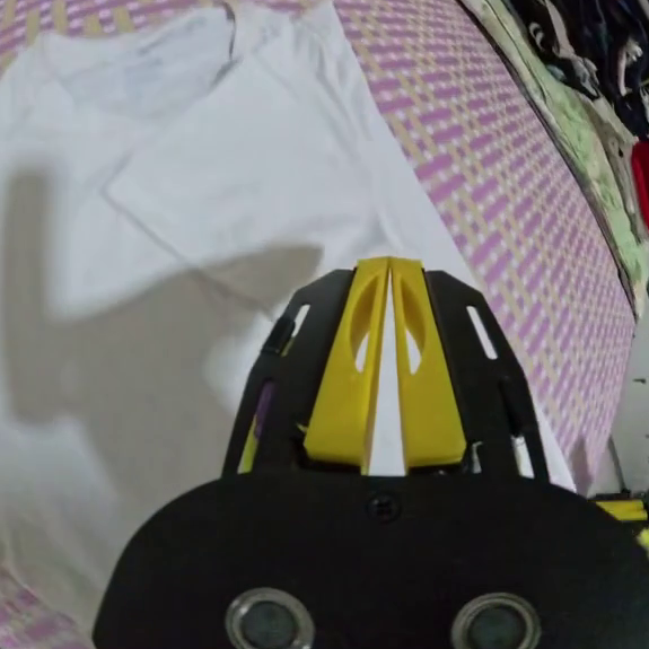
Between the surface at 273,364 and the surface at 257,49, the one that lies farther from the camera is the surface at 257,49.
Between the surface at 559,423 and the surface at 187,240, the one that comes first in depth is the surface at 187,240.
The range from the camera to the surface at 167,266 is 0.169 m.
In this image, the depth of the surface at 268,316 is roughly 0.191 m.
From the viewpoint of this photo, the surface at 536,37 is 0.335 m away.
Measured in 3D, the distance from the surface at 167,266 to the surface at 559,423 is 0.408 m.
